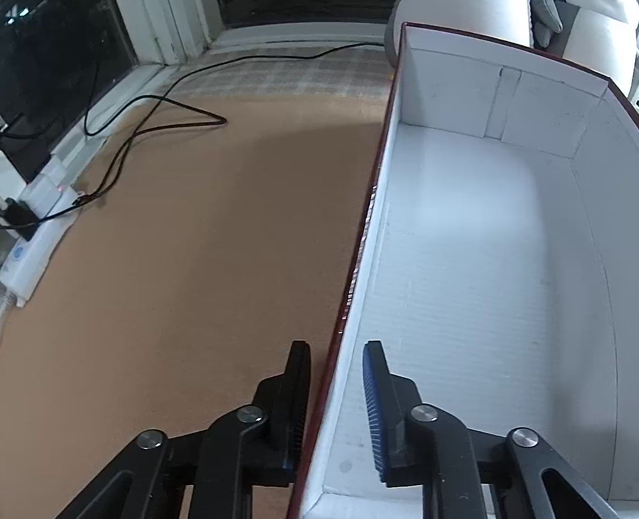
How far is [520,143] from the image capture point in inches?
10.19

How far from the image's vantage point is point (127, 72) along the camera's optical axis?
15.67 inches

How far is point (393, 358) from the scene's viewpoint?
0.176 metres

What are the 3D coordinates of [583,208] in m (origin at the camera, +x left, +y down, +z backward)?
(-0.227, -0.046, -0.217)

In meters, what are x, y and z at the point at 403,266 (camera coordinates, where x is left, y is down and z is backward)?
(-0.053, 0.004, -0.206)

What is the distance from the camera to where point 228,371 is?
182 mm

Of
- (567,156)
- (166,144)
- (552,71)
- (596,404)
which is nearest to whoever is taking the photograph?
(596,404)

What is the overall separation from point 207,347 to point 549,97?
1.078ft

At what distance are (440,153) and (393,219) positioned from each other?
0.088 meters

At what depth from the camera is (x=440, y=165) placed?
0.826ft

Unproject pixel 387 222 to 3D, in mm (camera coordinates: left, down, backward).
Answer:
(-46, -26, -224)

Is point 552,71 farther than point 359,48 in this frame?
No

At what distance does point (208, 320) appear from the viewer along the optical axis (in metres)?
0.201

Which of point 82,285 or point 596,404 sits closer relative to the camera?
point 596,404

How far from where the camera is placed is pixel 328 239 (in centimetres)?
22.4

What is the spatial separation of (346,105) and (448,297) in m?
0.221

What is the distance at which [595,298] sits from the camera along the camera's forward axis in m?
0.176

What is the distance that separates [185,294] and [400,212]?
0.524ft

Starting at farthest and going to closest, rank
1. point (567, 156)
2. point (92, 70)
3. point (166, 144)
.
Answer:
point (92, 70) > point (166, 144) > point (567, 156)

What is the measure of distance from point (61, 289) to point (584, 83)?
482 millimetres

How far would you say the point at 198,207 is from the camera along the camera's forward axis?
0.834 ft

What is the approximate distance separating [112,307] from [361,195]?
20.7 cm

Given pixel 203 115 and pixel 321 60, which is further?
pixel 321 60
